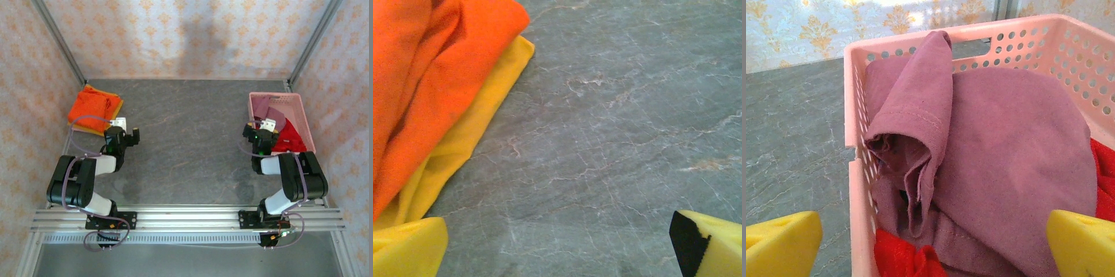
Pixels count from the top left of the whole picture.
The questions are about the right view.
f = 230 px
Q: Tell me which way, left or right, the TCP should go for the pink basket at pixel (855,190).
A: Left
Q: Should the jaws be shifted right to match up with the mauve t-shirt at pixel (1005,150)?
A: Yes
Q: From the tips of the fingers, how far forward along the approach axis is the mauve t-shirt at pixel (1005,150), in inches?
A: Approximately 2 inches
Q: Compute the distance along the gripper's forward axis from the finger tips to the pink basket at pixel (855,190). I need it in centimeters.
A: Approximately 1 centimeter
